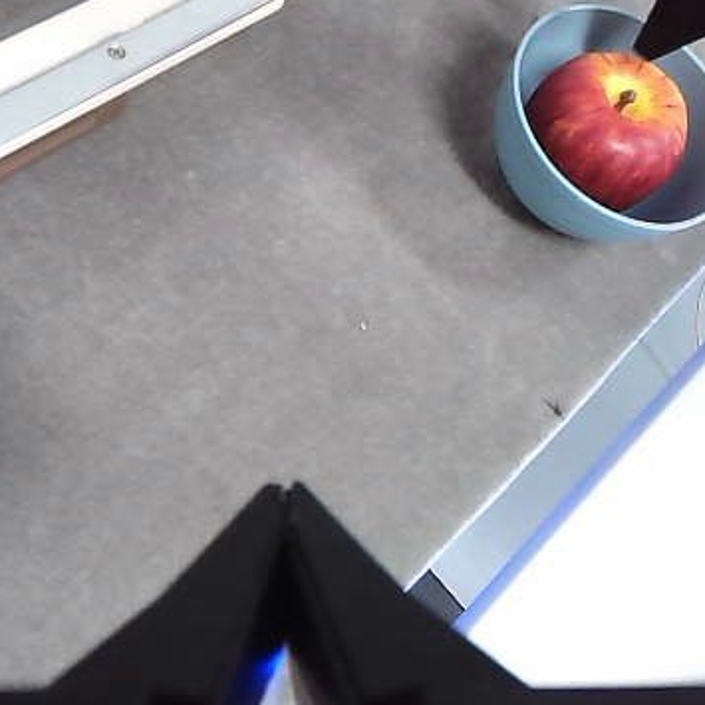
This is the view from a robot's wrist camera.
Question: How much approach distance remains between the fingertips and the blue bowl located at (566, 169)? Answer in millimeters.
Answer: Ignoring sideways offset, the blue bowl located at (566, 169) is ahead of the fingertips along the gripper's axis by 310 mm.

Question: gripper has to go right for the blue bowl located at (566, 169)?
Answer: yes

